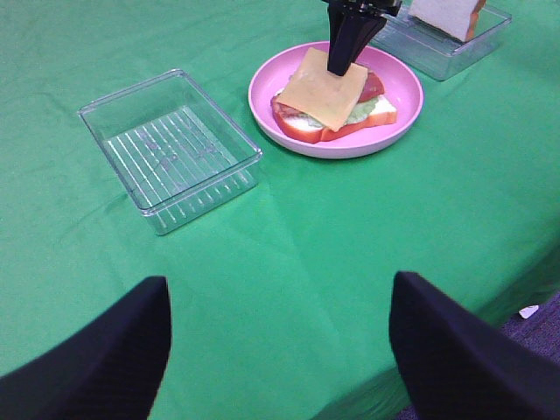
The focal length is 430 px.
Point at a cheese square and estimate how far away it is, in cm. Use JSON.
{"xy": [325, 95], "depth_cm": 49.9}
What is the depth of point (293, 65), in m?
0.589
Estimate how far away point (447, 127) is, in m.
0.522
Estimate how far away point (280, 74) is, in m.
0.578
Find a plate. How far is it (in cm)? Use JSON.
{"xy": [403, 87], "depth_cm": 54.6}
